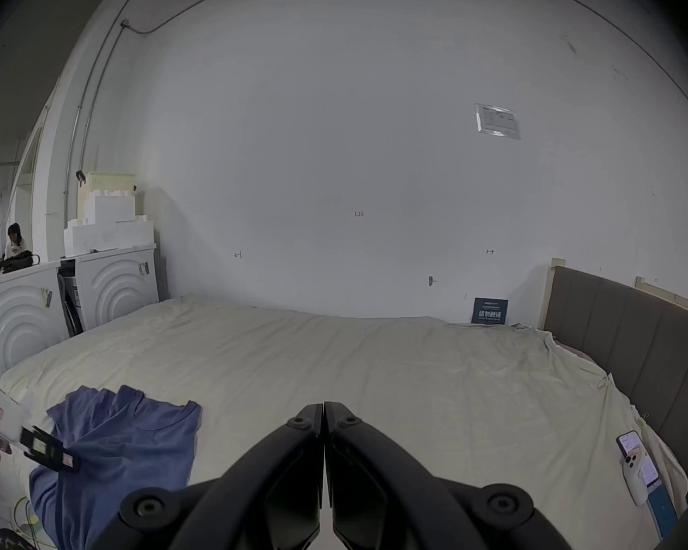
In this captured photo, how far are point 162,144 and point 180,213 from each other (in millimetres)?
592

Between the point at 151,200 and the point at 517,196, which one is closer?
the point at 517,196

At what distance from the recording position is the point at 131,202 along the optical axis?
1082mm

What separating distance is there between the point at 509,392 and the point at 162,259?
194.9cm

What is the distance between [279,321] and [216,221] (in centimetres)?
72.5

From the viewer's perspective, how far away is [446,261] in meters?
1.06

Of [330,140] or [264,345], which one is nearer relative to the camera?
[264,345]

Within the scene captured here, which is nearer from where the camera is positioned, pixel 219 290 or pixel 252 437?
pixel 252 437

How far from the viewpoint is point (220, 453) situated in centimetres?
31.9

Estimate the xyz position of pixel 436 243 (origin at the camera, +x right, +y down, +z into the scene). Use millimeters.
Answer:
(412, -146, 1063)

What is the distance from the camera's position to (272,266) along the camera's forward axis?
123.1 cm

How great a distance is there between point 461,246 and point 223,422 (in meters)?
1.09

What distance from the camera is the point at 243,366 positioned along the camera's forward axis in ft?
2.02

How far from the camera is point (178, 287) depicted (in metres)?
1.40

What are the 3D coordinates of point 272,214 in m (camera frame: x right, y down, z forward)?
(-0.357, -0.311, 1.191)

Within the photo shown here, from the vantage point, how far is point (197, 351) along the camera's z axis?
0.67 metres

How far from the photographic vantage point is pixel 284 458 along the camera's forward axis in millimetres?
59

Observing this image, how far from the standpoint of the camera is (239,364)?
0.62m

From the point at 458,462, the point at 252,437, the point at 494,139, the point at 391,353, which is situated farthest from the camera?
the point at 494,139

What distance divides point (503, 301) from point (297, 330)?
952 mm

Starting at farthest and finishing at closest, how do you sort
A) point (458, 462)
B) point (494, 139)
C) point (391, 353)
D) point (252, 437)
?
point (494, 139), point (391, 353), point (252, 437), point (458, 462)

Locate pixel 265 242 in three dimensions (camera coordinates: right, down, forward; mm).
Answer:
(-399, -173, 1221)

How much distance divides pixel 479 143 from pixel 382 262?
742 mm
